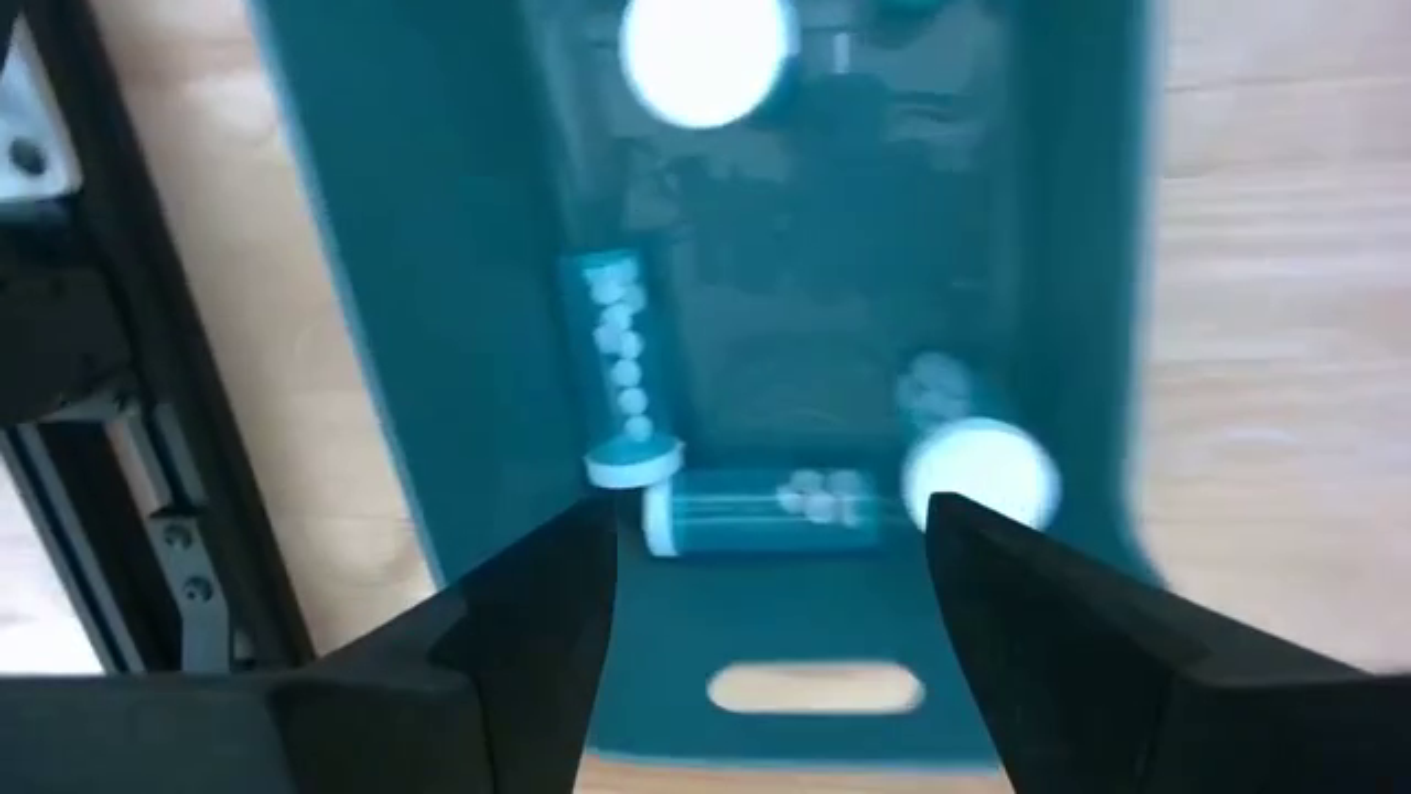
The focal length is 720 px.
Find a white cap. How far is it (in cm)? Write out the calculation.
Pixel: (977, 459)
Opposite edges: (902, 475), (1056, 472)
Size in pixels = sqrt((1056 - 902)^2 + (475 - 472)^2) = 154 px
True size ≈ 2.9 cm
Depth = focal length * true size / size in pixels = 720 * 2.9 / 154 = 13.6 cm
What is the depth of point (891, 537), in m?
0.19
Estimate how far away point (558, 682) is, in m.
0.08
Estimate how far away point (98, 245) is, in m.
0.19
